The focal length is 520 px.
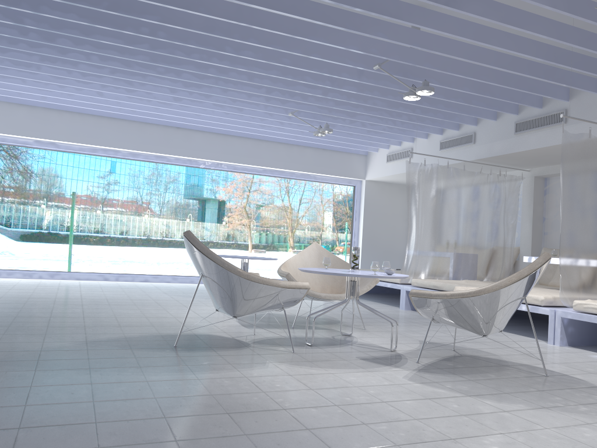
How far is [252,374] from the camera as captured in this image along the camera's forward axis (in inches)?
108

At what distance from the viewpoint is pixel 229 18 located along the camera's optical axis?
4.11 metres

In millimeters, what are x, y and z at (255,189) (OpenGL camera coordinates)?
(-871, 693, -10503)

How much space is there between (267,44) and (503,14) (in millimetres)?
1953

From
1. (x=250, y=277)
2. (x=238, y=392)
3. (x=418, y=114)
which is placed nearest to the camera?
(x=238, y=392)

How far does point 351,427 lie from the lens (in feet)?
6.65

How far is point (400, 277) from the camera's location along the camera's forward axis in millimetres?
3609

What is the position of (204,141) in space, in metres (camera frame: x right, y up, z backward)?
(-1.50, 1.32, -8.30)

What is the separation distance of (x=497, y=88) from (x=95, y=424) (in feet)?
17.3

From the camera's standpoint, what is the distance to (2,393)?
2.18 m

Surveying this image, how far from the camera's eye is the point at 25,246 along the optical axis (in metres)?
8.84

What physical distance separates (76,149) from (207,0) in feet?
14.8

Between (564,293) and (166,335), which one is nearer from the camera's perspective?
(166,335)

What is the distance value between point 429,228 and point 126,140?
4636mm

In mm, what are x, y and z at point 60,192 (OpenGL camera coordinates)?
(-4174, 557, -9061)

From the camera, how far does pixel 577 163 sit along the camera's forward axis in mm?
4517

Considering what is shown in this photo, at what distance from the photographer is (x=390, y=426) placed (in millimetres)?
2065

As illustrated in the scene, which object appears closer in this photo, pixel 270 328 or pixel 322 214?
pixel 270 328

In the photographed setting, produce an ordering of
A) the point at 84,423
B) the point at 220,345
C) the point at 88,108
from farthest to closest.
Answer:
1. the point at 88,108
2. the point at 220,345
3. the point at 84,423

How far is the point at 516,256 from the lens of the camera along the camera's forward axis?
289 inches

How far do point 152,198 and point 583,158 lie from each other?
24.1 ft

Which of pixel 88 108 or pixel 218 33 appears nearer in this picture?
pixel 218 33

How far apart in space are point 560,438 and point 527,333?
3.19 m
